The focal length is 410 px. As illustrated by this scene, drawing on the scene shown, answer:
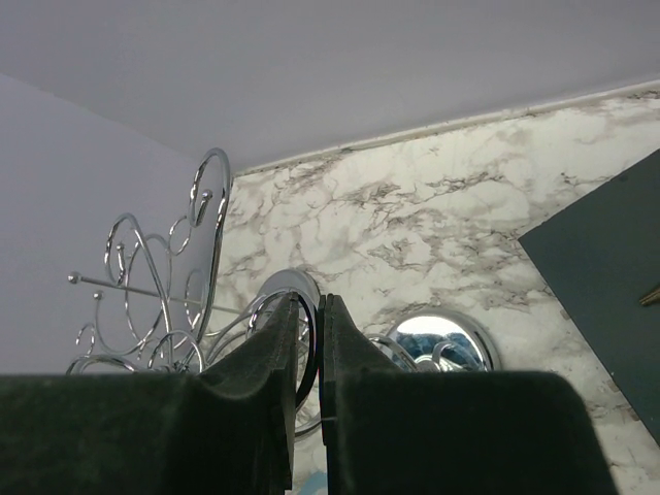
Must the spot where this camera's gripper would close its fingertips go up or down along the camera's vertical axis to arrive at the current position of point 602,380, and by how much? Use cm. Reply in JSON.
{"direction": "down", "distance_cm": 9.6}

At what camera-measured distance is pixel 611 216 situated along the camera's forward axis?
347mm

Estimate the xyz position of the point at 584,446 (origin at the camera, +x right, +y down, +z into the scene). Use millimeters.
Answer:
(18, 14, 29)

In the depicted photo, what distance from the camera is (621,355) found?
316 millimetres

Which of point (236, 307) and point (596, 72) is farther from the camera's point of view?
point (236, 307)

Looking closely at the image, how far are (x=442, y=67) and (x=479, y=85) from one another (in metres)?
0.050

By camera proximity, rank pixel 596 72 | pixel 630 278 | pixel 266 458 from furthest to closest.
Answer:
pixel 596 72 → pixel 630 278 → pixel 266 458

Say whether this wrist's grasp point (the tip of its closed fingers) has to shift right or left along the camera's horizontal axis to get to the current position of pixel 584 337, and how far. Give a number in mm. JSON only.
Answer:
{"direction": "right", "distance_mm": 217}

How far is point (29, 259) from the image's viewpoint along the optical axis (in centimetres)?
65.6

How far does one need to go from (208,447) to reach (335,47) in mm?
483

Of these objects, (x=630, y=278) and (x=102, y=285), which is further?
(x=102, y=285)

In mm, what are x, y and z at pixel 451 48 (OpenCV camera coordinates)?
(125, -213, 424)

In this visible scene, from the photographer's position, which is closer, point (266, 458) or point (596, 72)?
point (266, 458)

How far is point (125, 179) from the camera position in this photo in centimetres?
76.6

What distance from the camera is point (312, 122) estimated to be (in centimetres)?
63.1

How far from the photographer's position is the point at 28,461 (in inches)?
1.15

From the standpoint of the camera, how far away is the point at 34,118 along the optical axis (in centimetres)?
66.3

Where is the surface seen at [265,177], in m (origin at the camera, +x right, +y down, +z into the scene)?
(-0.134, -0.144, 0.800)

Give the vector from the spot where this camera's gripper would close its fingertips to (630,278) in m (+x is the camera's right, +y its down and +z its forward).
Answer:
(0.248, 0.004, 0.177)

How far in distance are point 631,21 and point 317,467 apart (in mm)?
587

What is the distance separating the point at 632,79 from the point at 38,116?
33.03 inches

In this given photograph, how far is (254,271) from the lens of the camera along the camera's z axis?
0.740 metres

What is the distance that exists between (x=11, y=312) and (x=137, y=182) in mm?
305

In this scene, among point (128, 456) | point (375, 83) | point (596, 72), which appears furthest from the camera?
point (375, 83)

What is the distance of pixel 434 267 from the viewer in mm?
497

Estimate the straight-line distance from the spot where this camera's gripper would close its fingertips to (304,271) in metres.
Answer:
0.501

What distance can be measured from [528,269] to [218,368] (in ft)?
1.351
